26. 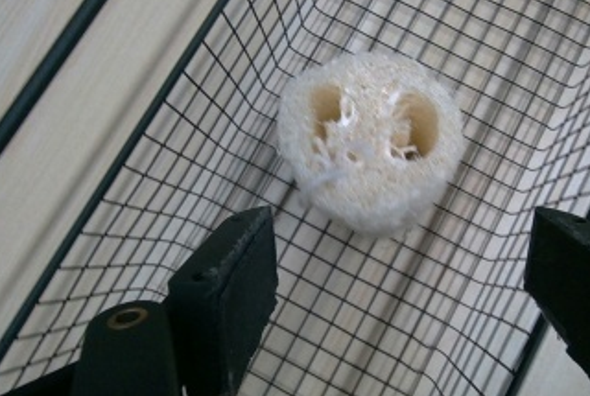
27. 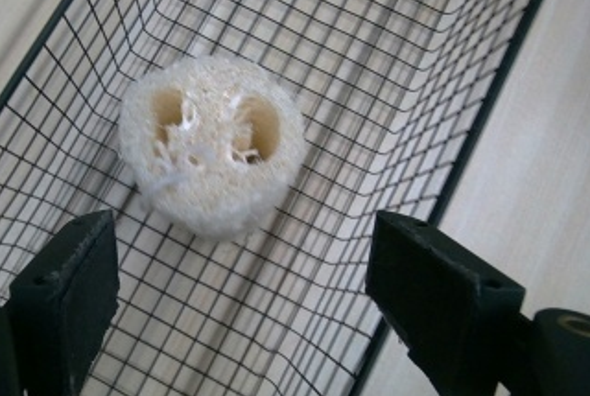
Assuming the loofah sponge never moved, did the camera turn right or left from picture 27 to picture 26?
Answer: left
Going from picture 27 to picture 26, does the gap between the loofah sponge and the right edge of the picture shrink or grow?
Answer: shrink
